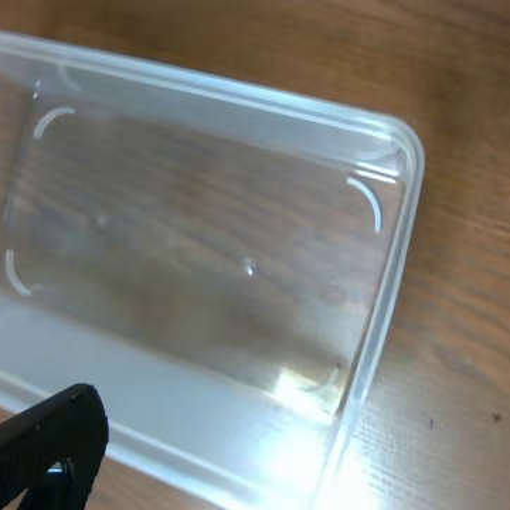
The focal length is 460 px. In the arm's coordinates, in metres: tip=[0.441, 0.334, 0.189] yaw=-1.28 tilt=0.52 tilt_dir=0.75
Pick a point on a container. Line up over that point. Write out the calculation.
Container: pixel (138, 214)
Spot straight below the gripper: (390, 319)
Error right in the picture: about -0.180 m
Error up in the picture: about 0.069 m
Picture right, in the arm's axes = (cos(yaw), sin(yaw)) = (cos(-1.28), sin(-1.28)) = (0.287, -0.958)
Picture up, in the arm's axes = (-sin(yaw), cos(yaw)) = (0.958, 0.287)
Move = error right * picture right + error up * picture up = -0.180 * (0.287, -0.958) + 0.069 * (0.958, 0.287) = (0.014, 0.192) m
New position = tip + move = (0.441, 0.334) + (0.014, 0.192) = (0.455, 0.526) m
Distance to move = sqrt(0.014^2 + 0.192^2) = 0.193 m
Lined up to begin with (within 0.02 m)? 0.193 >= 0.02, so no
